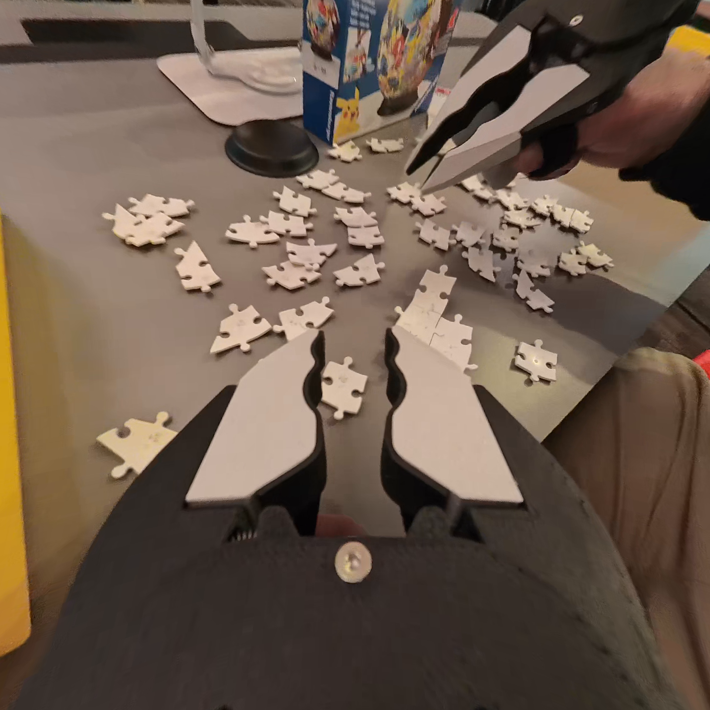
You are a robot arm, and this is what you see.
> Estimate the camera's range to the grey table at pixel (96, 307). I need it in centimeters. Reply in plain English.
From where the picture was taken, the grey table at pixel (96, 307) is about 18.6 centimeters away.
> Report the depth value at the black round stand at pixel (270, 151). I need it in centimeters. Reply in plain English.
Measured from the camera, the black round stand at pixel (270, 151) is 28.1 centimeters away.
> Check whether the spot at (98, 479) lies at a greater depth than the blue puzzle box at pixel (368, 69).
No.
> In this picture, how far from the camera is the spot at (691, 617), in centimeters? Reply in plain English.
The spot at (691, 617) appears at a camera distance of 18.8 centimeters.
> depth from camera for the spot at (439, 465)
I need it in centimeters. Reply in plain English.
The spot at (439, 465) sits 6.9 centimeters from the camera.
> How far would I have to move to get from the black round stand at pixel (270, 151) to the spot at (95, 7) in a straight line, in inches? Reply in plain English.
The distance from the black round stand at pixel (270, 151) to the spot at (95, 7) is 16.1 inches.
